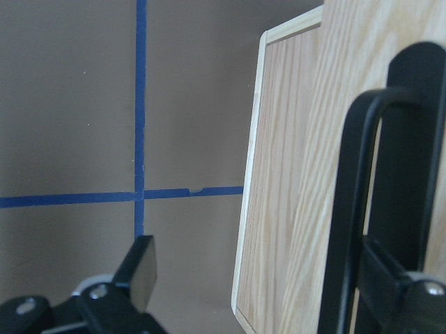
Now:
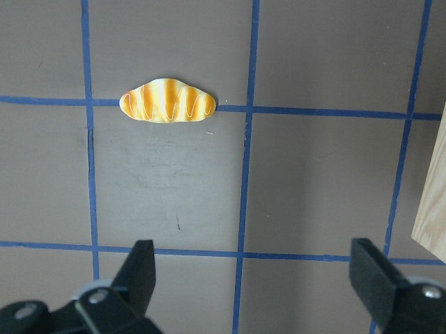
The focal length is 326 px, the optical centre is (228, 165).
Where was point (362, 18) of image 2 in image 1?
[38, 56]
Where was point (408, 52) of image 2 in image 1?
[122, 108]
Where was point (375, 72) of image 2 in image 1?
[77, 137]
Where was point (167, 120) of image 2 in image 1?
out of view
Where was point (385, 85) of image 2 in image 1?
[95, 155]
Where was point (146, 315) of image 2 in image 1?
on the gripper
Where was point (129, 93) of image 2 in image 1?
out of view
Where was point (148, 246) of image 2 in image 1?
on the gripper
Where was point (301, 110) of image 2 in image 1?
out of view
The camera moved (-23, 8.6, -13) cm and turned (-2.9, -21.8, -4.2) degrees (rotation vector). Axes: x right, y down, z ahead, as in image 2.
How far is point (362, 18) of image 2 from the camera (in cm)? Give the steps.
In image 1: (38, 56)
Lens distortion: small
Corrected for the turn = (38, 56) rotated by (2.9, 21.8, 4.2) degrees = (185, 44)
Shift in x = 185 - 362 = -177 px
Pixels from centre = 185 - 228 = -43 px
Depth = (focal length * move right - pixels from centre * move ahead) / shift = (326 * (-23) - (-43) * (-13)) / (-177) = (-7498 - 559) / (-177) = -8057 / (-177) = 45.5 cm
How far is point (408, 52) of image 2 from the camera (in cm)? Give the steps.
In image 1: (122, 108)
Lens distortion: small
Corrected for the turn = (122, 108) rotated by (2.9, 21.8, 4.2) degrees = (254, 91)
Shift in x = 254 - 408 = -154 px
Pixels from centre = 254 - 228 = 26 px
Depth = (focal length * move right - pixels from centre * move ahead) / shift = (326 * (-23) - 26 * (-13)) / (-154) = (-7498 - (-338)) / (-154) = -7160 / (-154) = 46.5 cm
